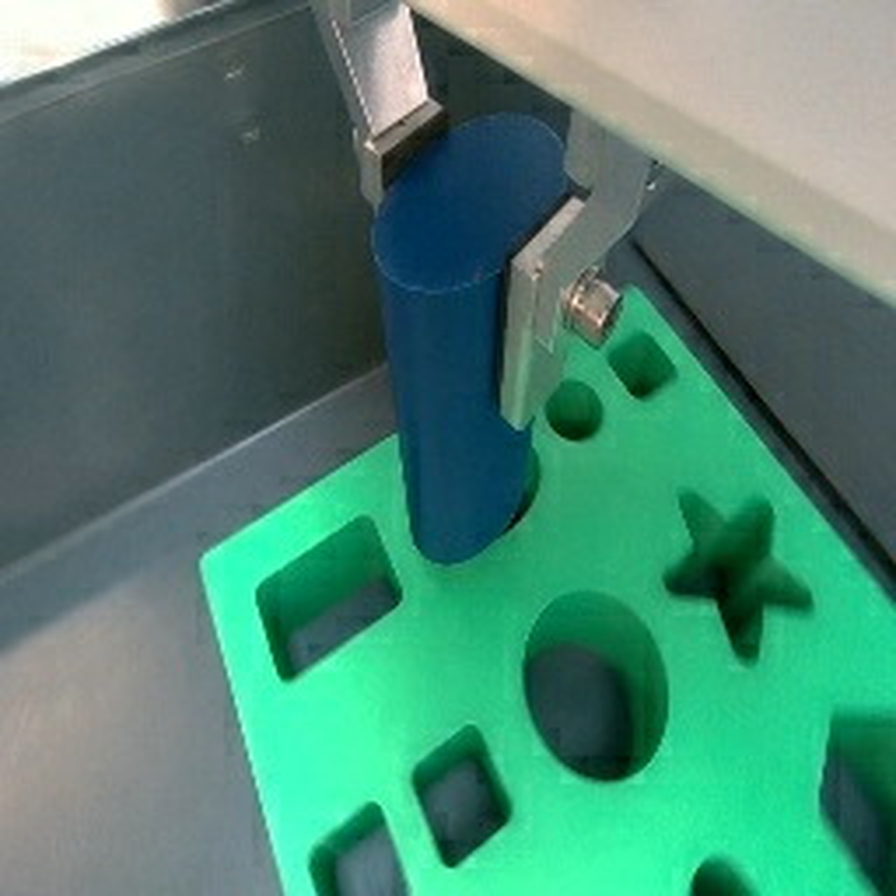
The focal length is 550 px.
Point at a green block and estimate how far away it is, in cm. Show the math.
Location: (743, 645)
Endpoints: (208, 593), (883, 593)
Apparent size = 883 - 208 = 675 px
Actual size ~ 26.6 cm
Distance from the camera = focal length * actual size / apparent size = 550 * 26.6 / 675 = 21.7 cm
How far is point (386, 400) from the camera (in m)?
0.32
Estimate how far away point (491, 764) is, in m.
0.20
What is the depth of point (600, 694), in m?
0.25
